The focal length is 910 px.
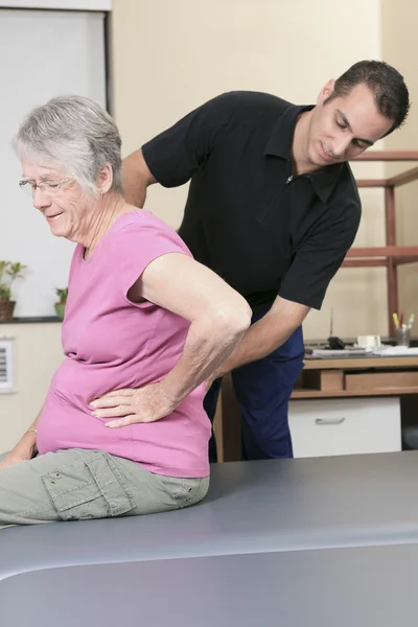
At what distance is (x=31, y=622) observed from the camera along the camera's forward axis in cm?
122

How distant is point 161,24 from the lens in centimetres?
378

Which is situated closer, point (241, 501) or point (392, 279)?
point (241, 501)

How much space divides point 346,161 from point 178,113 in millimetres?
1790

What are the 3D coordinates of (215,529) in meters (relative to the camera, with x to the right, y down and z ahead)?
(0.01, 0.35, 1.46)

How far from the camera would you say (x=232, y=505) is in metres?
1.61

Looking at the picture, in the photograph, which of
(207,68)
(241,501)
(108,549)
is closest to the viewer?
(108,549)

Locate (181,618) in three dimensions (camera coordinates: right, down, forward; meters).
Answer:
(-0.04, 0.42, 1.24)

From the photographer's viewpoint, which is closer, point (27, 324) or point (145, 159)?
point (145, 159)

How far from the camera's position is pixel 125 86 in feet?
12.4

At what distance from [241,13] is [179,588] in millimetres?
3052

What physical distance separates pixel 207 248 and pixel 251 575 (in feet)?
3.67

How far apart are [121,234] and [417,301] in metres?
2.48

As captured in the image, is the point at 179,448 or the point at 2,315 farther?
the point at 2,315

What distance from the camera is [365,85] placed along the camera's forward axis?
1906 mm

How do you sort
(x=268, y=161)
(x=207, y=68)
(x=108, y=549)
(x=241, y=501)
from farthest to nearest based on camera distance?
(x=207, y=68), (x=268, y=161), (x=241, y=501), (x=108, y=549)

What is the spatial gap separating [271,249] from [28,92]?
6.87ft

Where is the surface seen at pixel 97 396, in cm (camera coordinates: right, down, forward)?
(-18, 14, 150)

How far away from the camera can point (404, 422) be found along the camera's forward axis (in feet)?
9.93

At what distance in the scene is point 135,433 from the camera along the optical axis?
150cm

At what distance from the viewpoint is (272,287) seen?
7.39 feet

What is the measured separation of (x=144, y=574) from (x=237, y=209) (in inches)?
41.9

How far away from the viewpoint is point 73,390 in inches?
59.0
